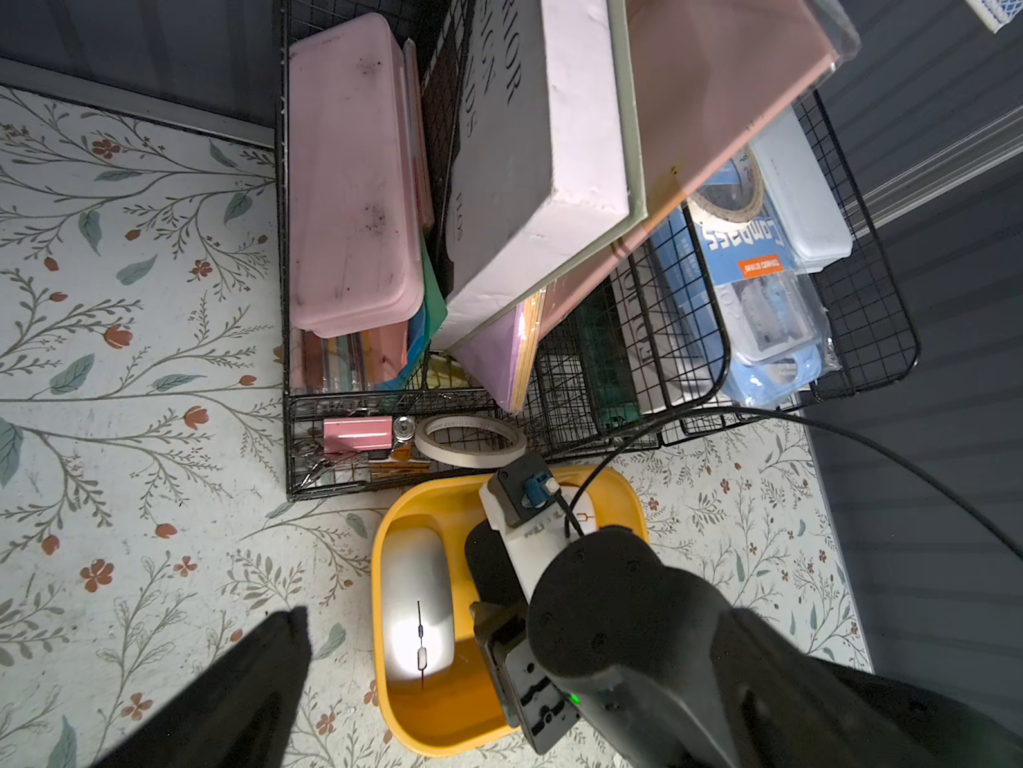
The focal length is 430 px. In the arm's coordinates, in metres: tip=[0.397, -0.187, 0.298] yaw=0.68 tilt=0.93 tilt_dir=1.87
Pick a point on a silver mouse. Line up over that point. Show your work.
Silver mouse: pixel (415, 601)
Going straight down, the gripper lands at: (341, 584)
Offset right in the image ≈ 0.050 m
Offset up in the image ≈ -0.011 m
Image right, in the arm's axes = (cos(yaw), sin(yaw)) = (cos(0.68), sin(0.68)) = (0.778, 0.629)
Image up, in the arm's axes = (-sin(yaw), cos(yaw)) = (-0.629, 0.778)
Move = offset right × image right + offset up × image up = 0.050 × (0.778, 0.629) + (-0.011) × (-0.629, 0.778) = (0.046, 0.023) m
Target = tip + move = (0.397, -0.187) + (0.046, 0.023) = (0.443, -0.164) m
Length of the move = √(0.046² + 0.023²) = 0.051 m
Lined up before the move (within 0.02 m)? 0.051 ≥ 0.02, so no
